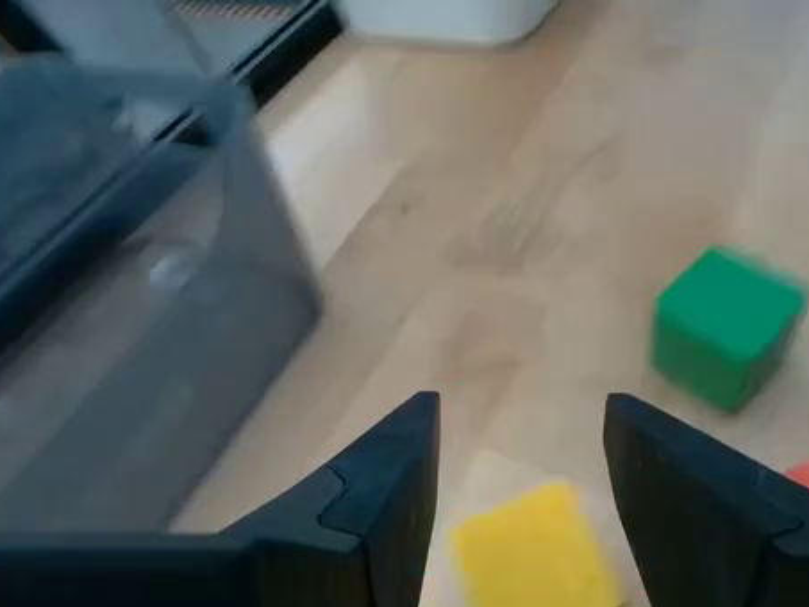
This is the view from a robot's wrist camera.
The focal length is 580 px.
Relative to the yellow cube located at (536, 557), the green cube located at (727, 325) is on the right in the image.
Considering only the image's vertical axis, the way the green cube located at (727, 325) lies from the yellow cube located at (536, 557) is up.
